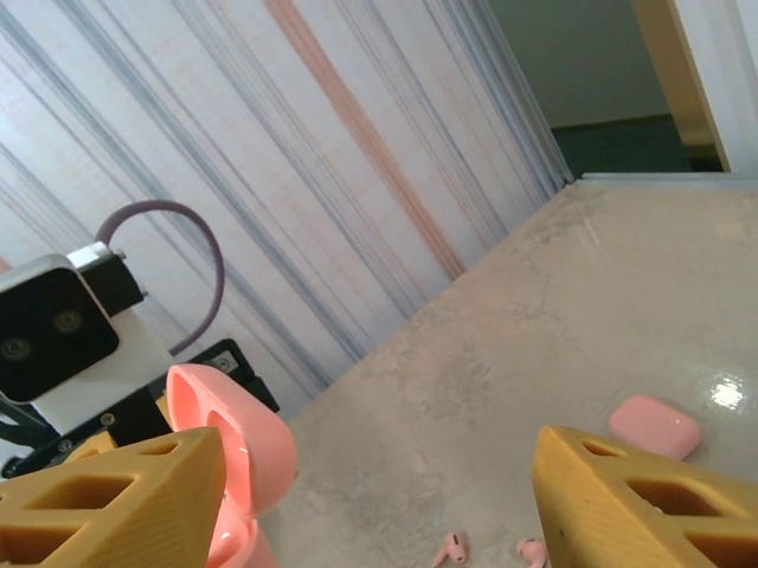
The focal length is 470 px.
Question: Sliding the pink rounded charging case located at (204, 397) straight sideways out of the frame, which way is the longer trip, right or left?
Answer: right

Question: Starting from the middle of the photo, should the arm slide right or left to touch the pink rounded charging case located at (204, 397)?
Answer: left

